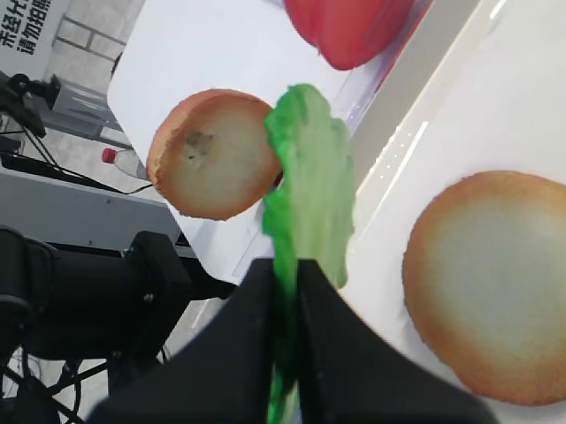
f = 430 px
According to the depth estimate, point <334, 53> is 24.0 cm from the camera.
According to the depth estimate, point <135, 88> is 56.0 cm from the camera.
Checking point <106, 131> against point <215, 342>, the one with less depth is point <215, 342>.
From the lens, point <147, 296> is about 40.2 cm away.
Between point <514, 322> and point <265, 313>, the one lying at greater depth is point <514, 322>.
